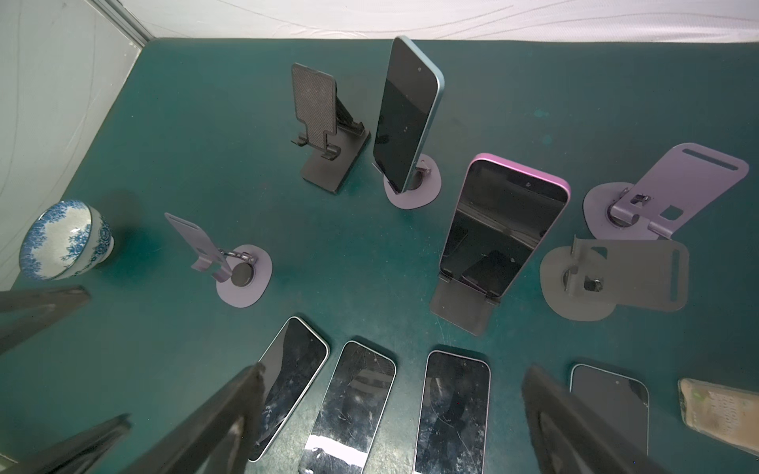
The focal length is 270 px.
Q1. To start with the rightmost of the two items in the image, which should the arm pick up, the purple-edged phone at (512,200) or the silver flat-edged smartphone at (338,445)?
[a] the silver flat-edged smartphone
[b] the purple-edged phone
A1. b

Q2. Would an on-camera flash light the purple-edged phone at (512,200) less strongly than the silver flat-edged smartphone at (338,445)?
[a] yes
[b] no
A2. b

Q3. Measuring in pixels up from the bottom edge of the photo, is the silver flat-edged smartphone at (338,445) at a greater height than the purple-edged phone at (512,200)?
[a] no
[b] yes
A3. a

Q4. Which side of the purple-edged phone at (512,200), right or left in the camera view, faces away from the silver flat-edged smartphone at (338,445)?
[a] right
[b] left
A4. a

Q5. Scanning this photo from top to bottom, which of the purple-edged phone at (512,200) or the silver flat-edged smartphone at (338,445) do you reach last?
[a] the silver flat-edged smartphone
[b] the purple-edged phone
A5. a

